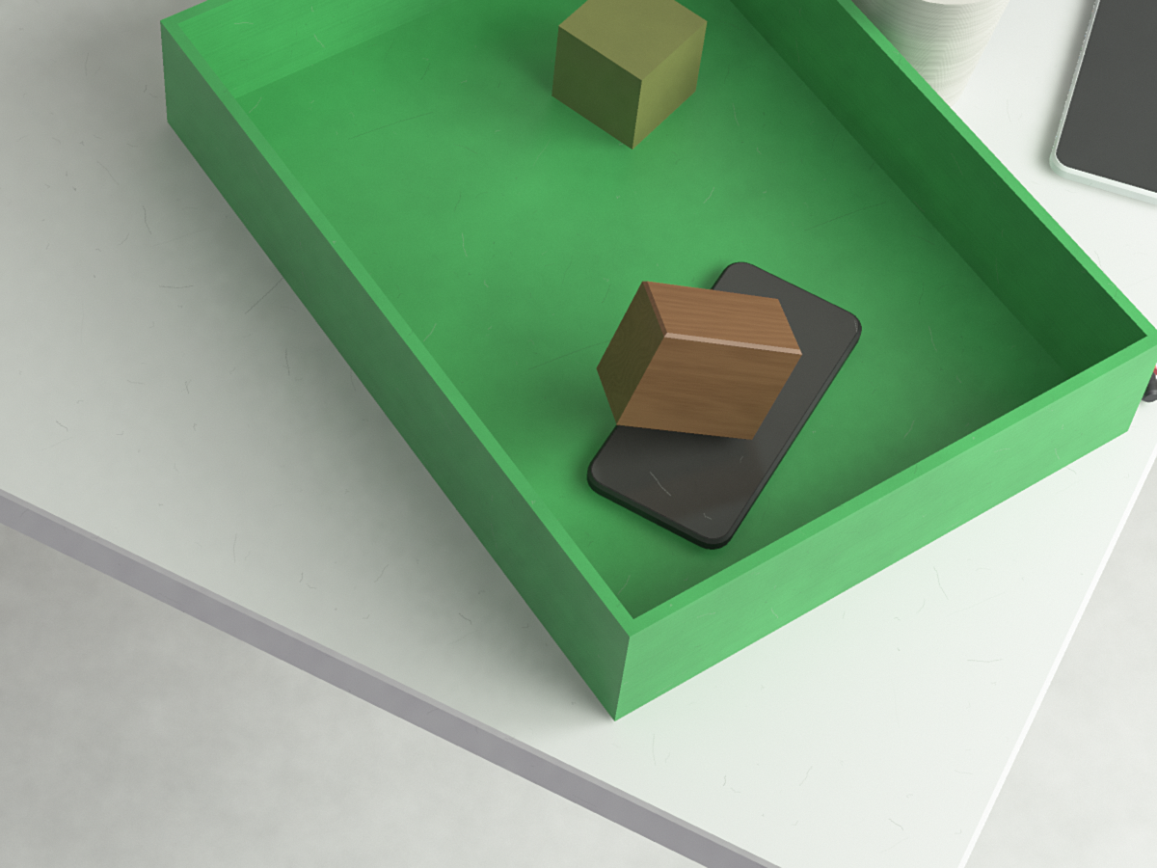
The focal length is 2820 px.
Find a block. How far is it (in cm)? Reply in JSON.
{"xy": [697, 361], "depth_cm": 126.6}
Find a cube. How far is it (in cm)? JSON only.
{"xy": [628, 64], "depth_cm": 138.8}
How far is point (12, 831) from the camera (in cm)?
193.2
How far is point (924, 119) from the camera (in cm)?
137.5
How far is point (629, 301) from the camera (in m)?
1.372
